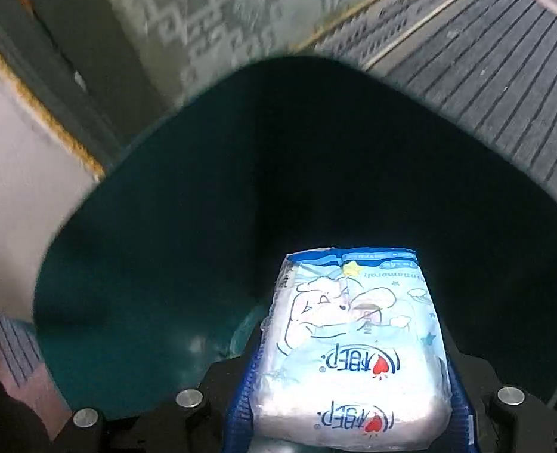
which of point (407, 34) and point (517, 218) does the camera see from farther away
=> That would be point (407, 34).
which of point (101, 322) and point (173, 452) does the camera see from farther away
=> That would be point (101, 322).
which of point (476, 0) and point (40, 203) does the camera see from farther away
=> That would be point (476, 0).
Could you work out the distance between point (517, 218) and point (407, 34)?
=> About 0.469 meters.
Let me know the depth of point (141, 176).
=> It's about 0.192 meters away.
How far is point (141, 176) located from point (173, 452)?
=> Around 0.158 meters.
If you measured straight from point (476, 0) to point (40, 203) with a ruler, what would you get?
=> Around 0.820 meters, point to point.
